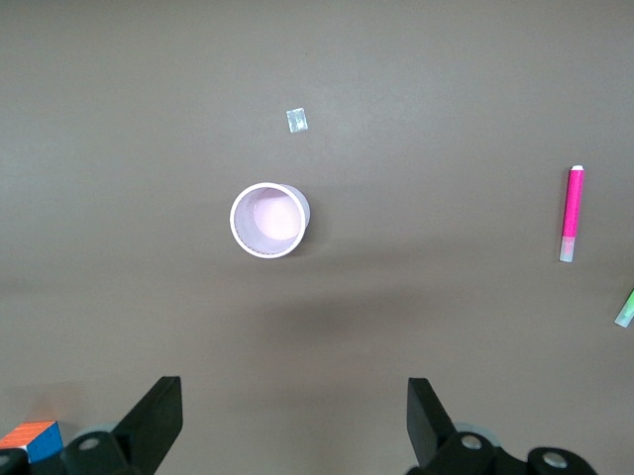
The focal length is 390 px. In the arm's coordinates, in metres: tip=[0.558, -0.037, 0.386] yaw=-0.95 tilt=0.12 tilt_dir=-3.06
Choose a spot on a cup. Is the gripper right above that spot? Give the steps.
Cup: pixel (269, 218)
Where the gripper would land: (330, 232)
Offset right in the picture: about -0.084 m
Offset up in the picture: about 0.022 m
Picture right, in the arm's axes = (cos(yaw), sin(yaw)) = (cos(-0.95), sin(-0.95)) = (0.582, -0.813)
Picture up, in the arm's axes = (-sin(yaw), cos(yaw)) = (0.813, 0.582)
Move = offset right * picture right + offset up * picture up = -0.084 * (0.582, -0.813) + 0.022 * (0.813, 0.582) = (-0.031, 0.081) m
Target = tip + move = (0.558, -0.037) + (-0.031, 0.081) = (0.527, 0.044) m
Length of the move = sqrt((-0.031)^2 + 0.081^2) = 0.087 m
Lined up (within 0.02 m)? 0.087 >= 0.02, so no
